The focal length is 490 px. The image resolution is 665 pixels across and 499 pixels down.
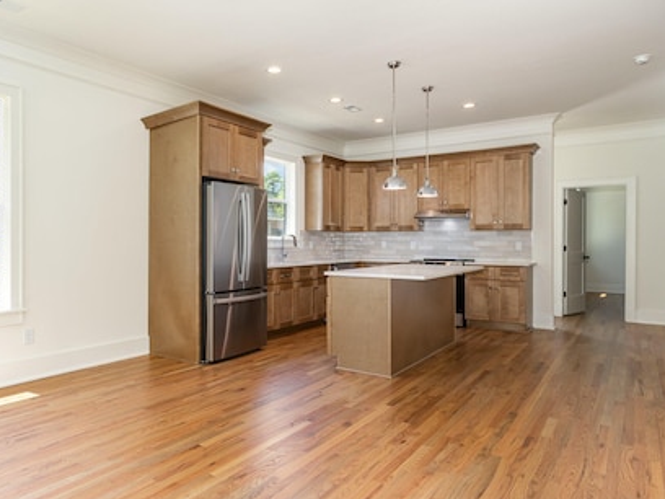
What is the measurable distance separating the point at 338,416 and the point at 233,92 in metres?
3.76

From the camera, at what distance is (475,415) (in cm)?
348

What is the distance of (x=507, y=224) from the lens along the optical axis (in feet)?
22.7

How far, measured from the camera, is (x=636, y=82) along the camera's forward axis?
220 inches

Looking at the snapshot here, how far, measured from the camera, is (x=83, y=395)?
3503mm

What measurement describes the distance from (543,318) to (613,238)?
5.85 m

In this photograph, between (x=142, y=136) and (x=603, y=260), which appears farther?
(x=603, y=260)

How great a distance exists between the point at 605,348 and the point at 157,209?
506 centimetres

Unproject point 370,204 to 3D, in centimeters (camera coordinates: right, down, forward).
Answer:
(57, -72, 790)

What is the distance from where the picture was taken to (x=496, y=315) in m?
6.77

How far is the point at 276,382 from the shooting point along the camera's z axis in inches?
160

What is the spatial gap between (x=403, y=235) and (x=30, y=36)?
227 inches

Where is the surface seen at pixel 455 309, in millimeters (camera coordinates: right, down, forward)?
(1487, 734, 6377)

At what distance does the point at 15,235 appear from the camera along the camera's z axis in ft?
12.1

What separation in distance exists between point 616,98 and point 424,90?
240 cm

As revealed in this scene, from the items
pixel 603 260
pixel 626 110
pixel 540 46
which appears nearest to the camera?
pixel 540 46

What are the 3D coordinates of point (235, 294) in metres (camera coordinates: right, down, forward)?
(-0.99, 0.45, 4.83)

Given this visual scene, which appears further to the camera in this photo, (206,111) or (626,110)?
(626,110)

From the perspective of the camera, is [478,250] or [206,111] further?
[478,250]

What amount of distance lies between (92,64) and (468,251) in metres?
5.56

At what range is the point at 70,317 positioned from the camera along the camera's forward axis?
163 inches

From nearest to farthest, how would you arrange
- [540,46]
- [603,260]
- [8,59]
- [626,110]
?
1. [8,59]
2. [540,46]
3. [626,110]
4. [603,260]

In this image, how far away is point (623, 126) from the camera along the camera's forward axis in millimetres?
7697
